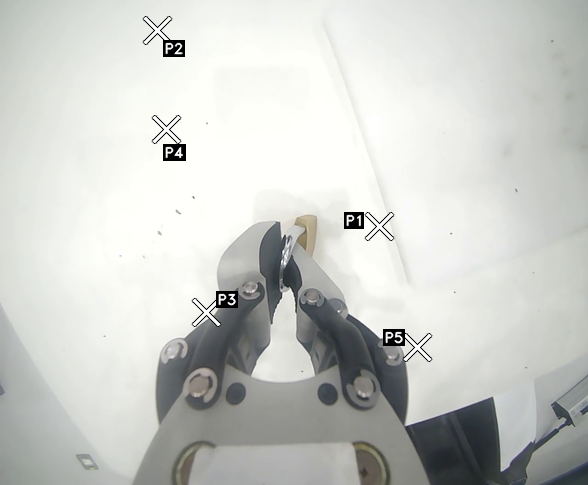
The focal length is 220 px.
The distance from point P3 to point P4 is 0.15 metres.
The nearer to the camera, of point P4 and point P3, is point P4.
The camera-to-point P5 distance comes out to 0.18 metres.
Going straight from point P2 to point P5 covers 0.32 metres.
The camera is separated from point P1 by 0.16 metres.
